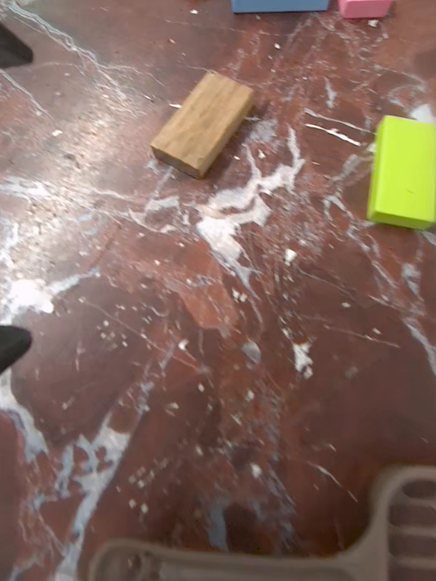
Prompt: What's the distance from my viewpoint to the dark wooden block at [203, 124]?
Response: 21.2cm.

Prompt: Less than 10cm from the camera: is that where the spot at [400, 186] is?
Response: No.

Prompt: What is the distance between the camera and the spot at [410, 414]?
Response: 20.5cm.

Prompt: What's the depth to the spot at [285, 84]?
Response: 23.0cm.

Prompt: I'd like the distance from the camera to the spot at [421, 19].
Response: 23.5cm.

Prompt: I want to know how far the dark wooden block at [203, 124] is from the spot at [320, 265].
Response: 9.8cm.

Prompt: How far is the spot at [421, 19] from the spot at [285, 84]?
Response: 10.7cm.

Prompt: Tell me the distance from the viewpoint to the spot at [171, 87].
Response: 23.2cm.

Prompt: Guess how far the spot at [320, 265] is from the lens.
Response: 21.5cm.

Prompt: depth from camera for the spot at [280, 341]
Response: 21.2cm.

